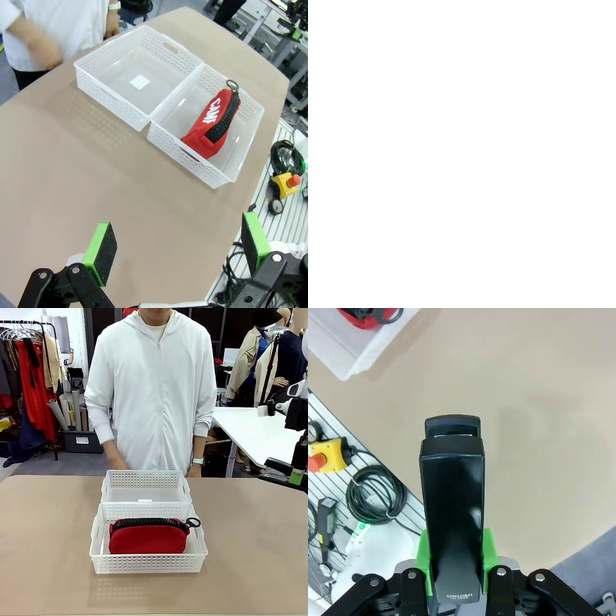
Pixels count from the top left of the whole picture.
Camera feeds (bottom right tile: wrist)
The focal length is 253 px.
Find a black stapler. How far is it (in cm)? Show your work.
Pixel: (451, 517)
Edge pixels: (424, 509), (483, 509)
Size in pixels = 483 − 424 = 59 px
Physical size ≈ 2.5 cm
Distance from the camera = focal length × physical size / size in pixels = 253 × 2.5 / 59 = 10.7 cm
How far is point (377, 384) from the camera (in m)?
0.373
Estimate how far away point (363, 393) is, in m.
0.383
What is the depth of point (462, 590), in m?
0.127
